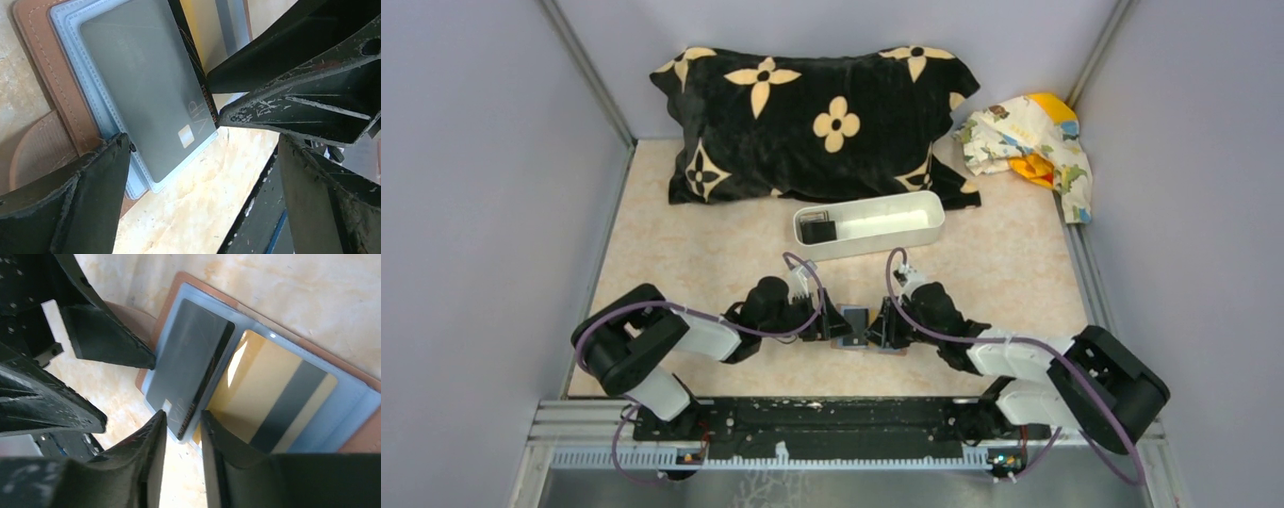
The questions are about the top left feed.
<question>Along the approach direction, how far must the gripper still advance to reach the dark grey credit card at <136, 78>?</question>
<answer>1.0 in</answer>
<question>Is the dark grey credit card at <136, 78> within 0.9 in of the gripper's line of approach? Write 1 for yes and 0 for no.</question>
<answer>0</answer>
